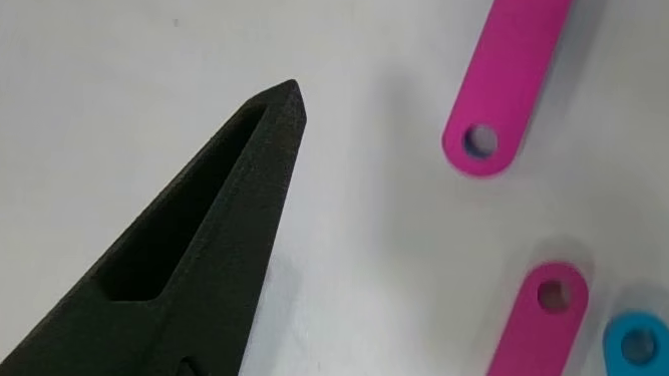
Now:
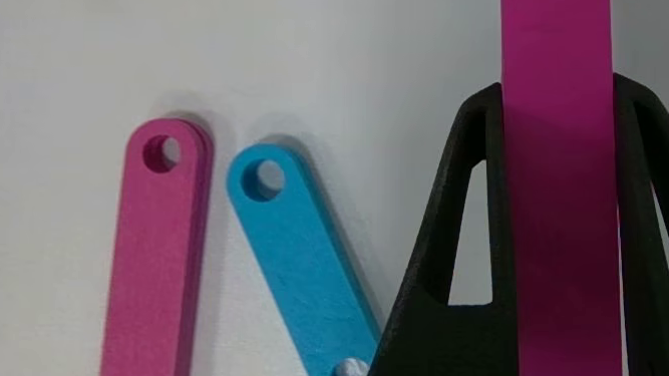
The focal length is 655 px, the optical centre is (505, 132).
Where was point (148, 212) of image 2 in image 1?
[528, 345]
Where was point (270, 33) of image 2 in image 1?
[660, 210]
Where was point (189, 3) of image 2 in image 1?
[595, 162]
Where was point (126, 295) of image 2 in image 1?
out of view
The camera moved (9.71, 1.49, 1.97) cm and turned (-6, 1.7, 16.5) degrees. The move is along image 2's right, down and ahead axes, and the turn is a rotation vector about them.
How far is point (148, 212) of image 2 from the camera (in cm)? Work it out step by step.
In image 1: (528, 345)
Lens distortion: small
Corrected for the turn = (528, 345) rotated by (6, -1.7, -16.5) degrees = (557, 260)
Parallax in x = 557 - 148 = 409 px
Pixels from centre = 557 - 505 = 52 px
Depth = (focal length * move right - pixels from centre * move ahead) / parallax = (655 * 9.71 - 52 * 1.97) / 409 = (6360.05 - 102.44) / 409 = 6257.61 / 409 = 15.3 cm
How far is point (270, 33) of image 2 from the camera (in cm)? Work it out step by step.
In image 1: (660, 210)
Lens distortion: small
Corrected for the turn = (660, 210) rotated by (6, -1.7, -16.5) degrees = (645, 98)
Parallax in x = 645 - 270 = 375 px
Pixels from centre = 645 - 505 = 140 px
Depth = (focal length * move right - pixels from centre * move ahead) / parallax = (655 * 9.71 - 140 * 1.97) / 375 = (6360.05 - 275.8) / 375 = 6084.25 / 375 = 16.2 cm
